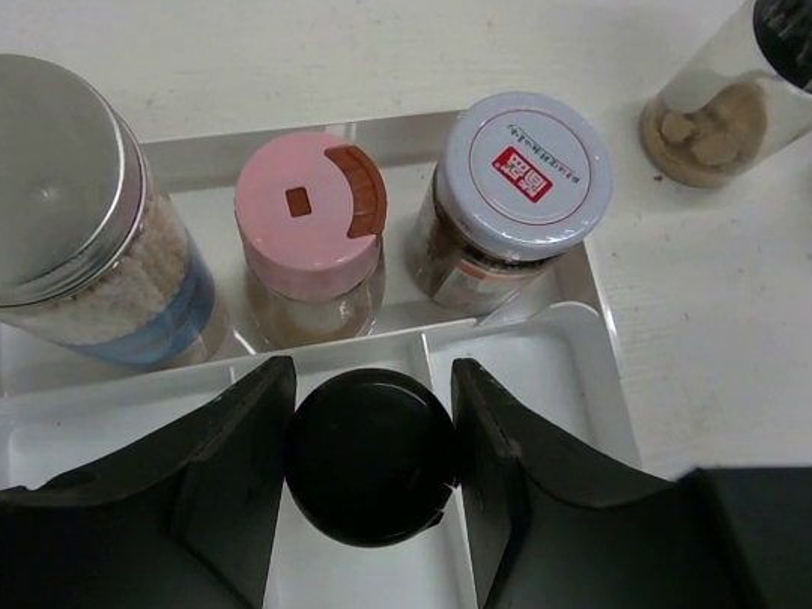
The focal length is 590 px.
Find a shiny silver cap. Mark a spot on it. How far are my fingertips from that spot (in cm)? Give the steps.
Where the fingertips would meet: pixel (371, 373), depth ≈ 14.9 cm
Shiny silver cap: pixel (32, 172), depth ≈ 12.8 cm
Ahead = object depth - fingertip depth = 12.8 - 14.9 = -2.1 cm
Right of the fingertips ≈ -7.4 cm
Down from the fingertips ≈ -4.6 cm
Total distance = sqrt(ahead^2 + right^2 + down^2) = sqrt((-2.1)^2 + (-7.4)^2 + (-4.6)^2) = 9.0 cm
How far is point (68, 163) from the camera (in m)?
0.13
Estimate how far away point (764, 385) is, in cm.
30.1
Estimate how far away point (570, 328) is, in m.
0.28
